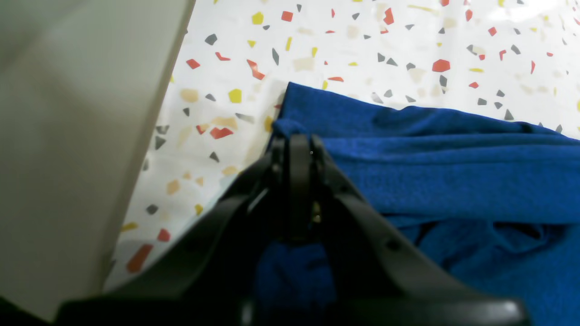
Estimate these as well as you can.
What's the depth of the spot at pixel 109,136 in this frame? A rough figure will do. Answer in a sentence.
The depth of the spot at pixel 109,136 is 193 millimeters.
In the actual world, the spot at pixel 356,158 is how far from the spot at pixel 148,37? A rough figure will do. Answer in a sentence.
Taking depth into account, the spot at pixel 356,158 and the spot at pixel 148,37 are 201 millimeters apart.
Which object lies further away from the lens, the spot at pixel 356,158 or the spot at pixel 148,37? Answer in a sentence.
Of the spot at pixel 356,158 and the spot at pixel 148,37, the more distant from the viewpoint is the spot at pixel 148,37.
Find the distance between the spot at pixel 482,27 and the camera. A rough figure will do. Answer in a sentence.
In this image, the depth of the spot at pixel 482,27 is roughly 220 millimeters.
What is the Euclidean distance between the spot at pixel 482,27 and the spot at pixel 109,136? A rough figure will do. Answer in a sentence.
In the real scene, the spot at pixel 482,27 and the spot at pixel 109,136 are separated by 333 millimeters, point to point.
